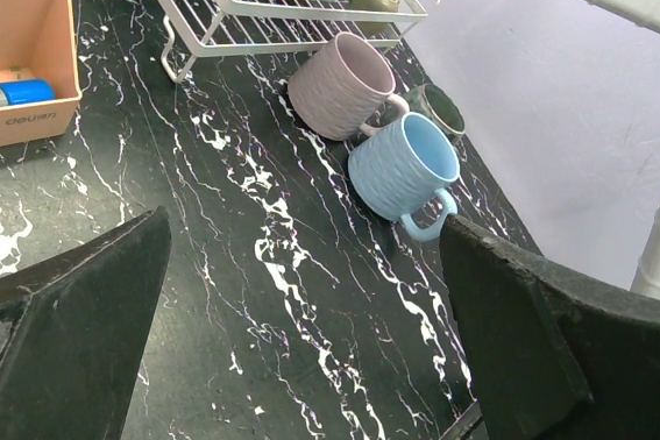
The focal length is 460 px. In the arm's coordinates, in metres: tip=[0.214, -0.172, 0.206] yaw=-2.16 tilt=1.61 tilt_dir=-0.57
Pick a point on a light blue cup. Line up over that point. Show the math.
Light blue cup: pixel (405, 165)
Where the gripper would land: (102, 375)
Error right in the picture ≈ 0.216 m
Error up in the picture ≈ 0.228 m
Picture right, in the arm's axes = (cos(yaw), sin(yaw)) = (cos(-2.16), sin(-2.16)) = (-0.556, -0.831)
Picture up, in the arm's axes = (-sin(yaw), cos(yaw)) = (0.831, -0.556)
Move = error right × picture right + error up × picture up = 0.216 × (-0.556, -0.831) + 0.228 × (0.831, -0.556) = (0.069, -0.306) m
New position = tip + move = (0.214, -0.172) + (0.069, -0.306) = (0.283, -0.478) m
Length of the move = √(0.069² + (-0.306)²) = 0.314 m
Lined up already (within 0.02 m)? 0.314 ≥ 0.02, so no
